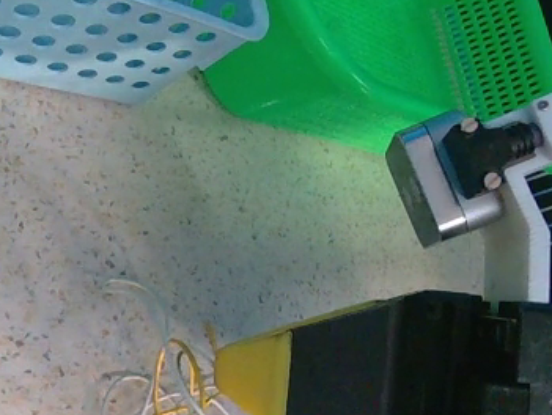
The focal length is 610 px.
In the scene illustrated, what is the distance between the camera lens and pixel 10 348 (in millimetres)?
224

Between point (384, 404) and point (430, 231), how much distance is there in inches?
2.43

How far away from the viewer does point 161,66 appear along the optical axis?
0.918 ft

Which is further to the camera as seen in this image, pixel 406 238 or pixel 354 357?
pixel 406 238

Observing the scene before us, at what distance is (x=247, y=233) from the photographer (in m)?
0.350

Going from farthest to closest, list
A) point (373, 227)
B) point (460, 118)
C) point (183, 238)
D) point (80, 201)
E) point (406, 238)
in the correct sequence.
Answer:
point (406, 238)
point (373, 227)
point (183, 238)
point (80, 201)
point (460, 118)

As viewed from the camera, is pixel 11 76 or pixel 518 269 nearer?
pixel 518 269

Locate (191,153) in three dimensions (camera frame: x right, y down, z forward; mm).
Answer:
(-47, -29, 338)

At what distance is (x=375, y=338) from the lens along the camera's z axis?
19.0cm

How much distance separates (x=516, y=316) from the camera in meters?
0.174

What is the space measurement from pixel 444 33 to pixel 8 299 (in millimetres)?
510

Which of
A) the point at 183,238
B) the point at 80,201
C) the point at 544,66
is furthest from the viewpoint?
the point at 544,66

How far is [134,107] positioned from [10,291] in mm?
125

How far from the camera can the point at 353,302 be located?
1.326 feet

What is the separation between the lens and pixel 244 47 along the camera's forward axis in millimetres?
321

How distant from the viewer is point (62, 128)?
0.916ft

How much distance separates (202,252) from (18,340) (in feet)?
0.374

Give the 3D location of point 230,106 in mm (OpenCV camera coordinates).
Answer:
(-27, -58, 363)

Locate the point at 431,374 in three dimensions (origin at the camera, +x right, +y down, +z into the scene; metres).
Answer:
(0.047, 0.052, 0.189)

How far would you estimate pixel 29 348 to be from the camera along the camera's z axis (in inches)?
9.05

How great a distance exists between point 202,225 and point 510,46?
1.266 feet

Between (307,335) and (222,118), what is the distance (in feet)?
0.655

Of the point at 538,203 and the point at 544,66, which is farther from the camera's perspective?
the point at 538,203
